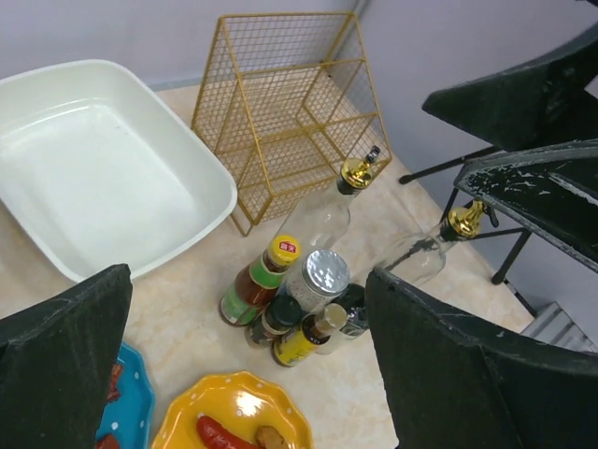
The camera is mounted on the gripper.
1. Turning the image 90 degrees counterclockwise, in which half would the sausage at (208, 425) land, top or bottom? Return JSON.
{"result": "bottom"}
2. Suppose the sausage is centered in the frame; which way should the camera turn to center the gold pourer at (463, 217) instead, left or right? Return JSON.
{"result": "right"}
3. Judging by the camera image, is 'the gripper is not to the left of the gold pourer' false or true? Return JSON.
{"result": "false"}
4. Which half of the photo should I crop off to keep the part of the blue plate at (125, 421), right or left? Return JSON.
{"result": "right"}
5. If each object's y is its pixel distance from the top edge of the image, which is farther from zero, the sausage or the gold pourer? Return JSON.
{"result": "the sausage"}
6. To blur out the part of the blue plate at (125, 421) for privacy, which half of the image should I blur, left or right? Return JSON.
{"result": "left"}
